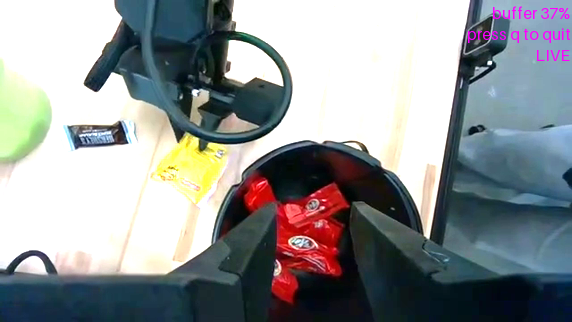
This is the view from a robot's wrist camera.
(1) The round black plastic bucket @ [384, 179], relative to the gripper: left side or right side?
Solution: Right.
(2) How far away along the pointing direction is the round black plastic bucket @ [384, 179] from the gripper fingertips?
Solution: 0.143 m.
